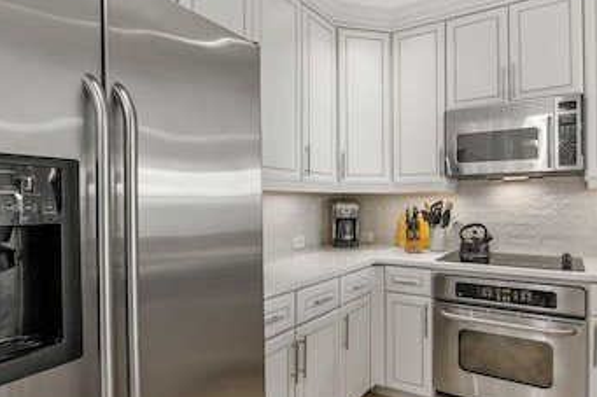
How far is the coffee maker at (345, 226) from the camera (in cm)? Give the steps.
Edge pixels: (346, 199), (344, 247)
True size ≈ 34.6 cm
Size in pixels = √((346 - 344)² + (247 - 199)²) = 48 px
Focal length ≈ 440 px
Depth = focal length × true size / size in pixels = 440 × 34.6 / 48 = 317.2 cm
